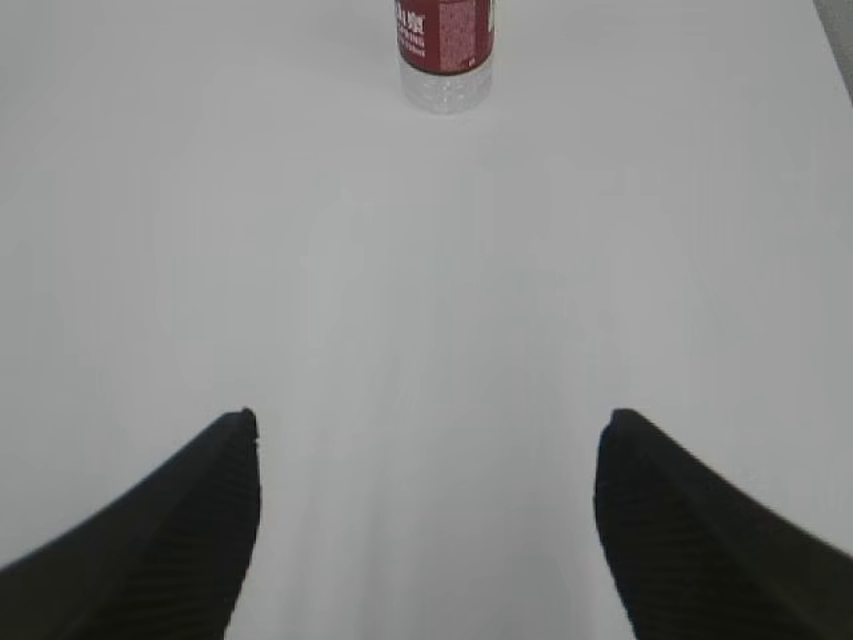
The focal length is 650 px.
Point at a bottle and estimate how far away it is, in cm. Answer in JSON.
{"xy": [445, 36], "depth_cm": 40.1}
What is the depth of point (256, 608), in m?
0.29
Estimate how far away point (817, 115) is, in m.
0.44
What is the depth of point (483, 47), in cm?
42.0
